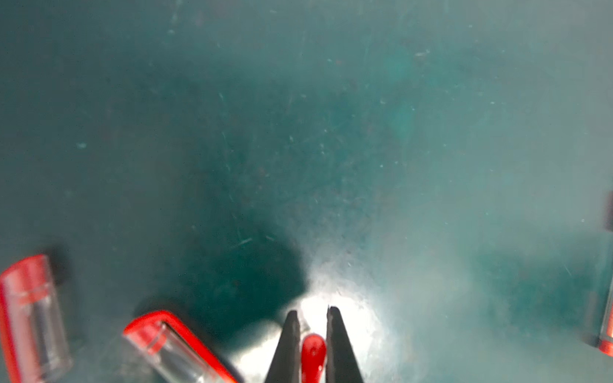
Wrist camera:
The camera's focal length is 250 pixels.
Query: What's the depth of the cap at x=313, y=359 in this frame, in inches?
Result: Around 3.8 in.
Query: What's the depth of point x=420, y=58 in this frame, in inches?
Result: Around 4.7 in.
Query: What's the depth of point x=317, y=321 in this frame, in inches?
Result: Around 4.4 in.
Query: What's the depth of point x=585, y=19 in this frame, in inches?
Result: Around 6.1 in.
Query: What's the depth of point x=423, y=72 in this frame, in inches?
Result: Around 4.7 in.
Query: What's the depth of point x=499, y=18 in this frame, in inches?
Result: Around 5.2 in.
Query: Quick one: depth of point x=119, y=174, in inches?
Result: Around 3.3 in.
Query: How far away from the viewer does point x=31, y=184 sit, in inches?
Result: Around 3.1 in.
